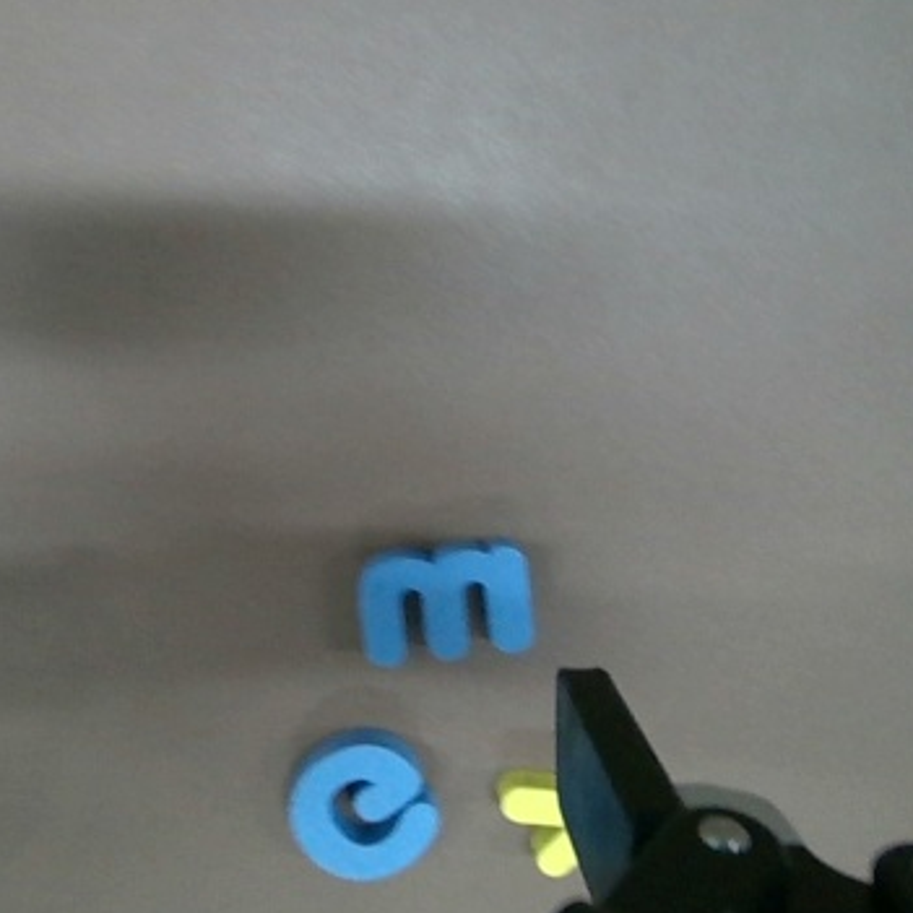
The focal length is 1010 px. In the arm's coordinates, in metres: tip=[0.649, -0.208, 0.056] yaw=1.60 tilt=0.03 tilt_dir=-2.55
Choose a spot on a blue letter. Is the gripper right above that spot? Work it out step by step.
Blue letter: at (360, 807)
Where the gripper would land: (281, 565)
Gap right in the picture ≈ 0.017 m
Gap up in the picture ≈ -0.055 m
Picture right, in the arm's axes = (cos(yaw), sin(yaw)) = (cos(1.60), sin(1.60)) = (-0.029, 1.000)
Picture up, in the arm's axes = (-sin(yaw), cos(yaw)) = (-1.000, -0.029)
Move = gap right · picture right + gap up · picture up = 0.017 · (-0.029, 1.000) + (-0.055) · (-1.000, -0.029) = (0.055, 0.019) m
New position = tip + move = (0.649, -0.208) + (0.055, 0.019) = (0.704, -0.189) m
Length of the move = √(0.055² + 0.019²) = 0.058 m
Lined up (within 0.02 m)? 0.058 ≥ 0.02, so no
